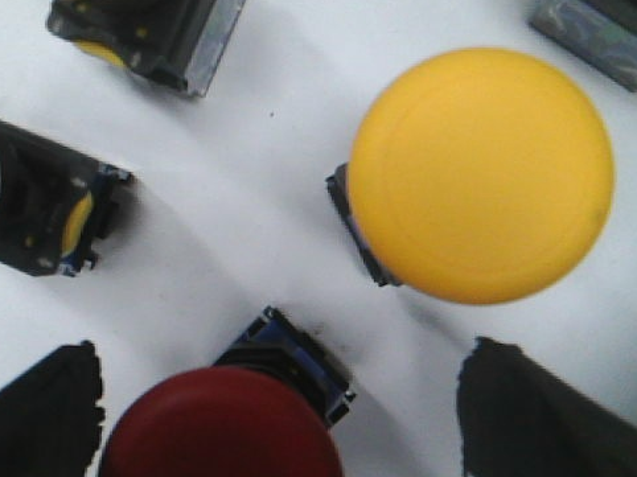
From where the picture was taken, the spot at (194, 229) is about 17.2 cm away.
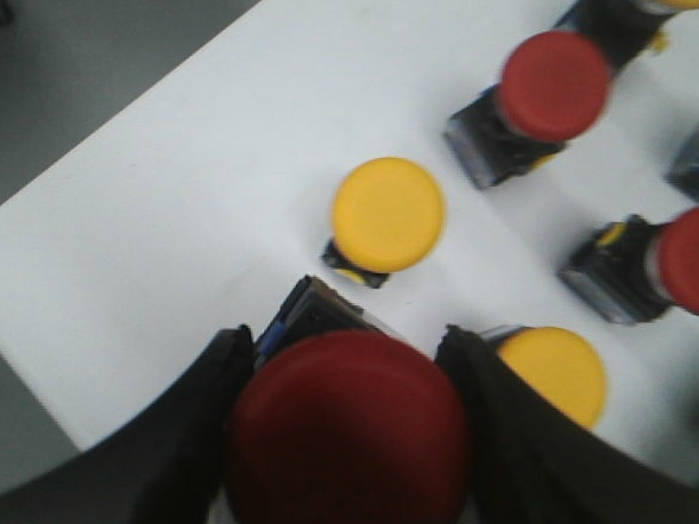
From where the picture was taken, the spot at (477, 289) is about 26.5 cm away.
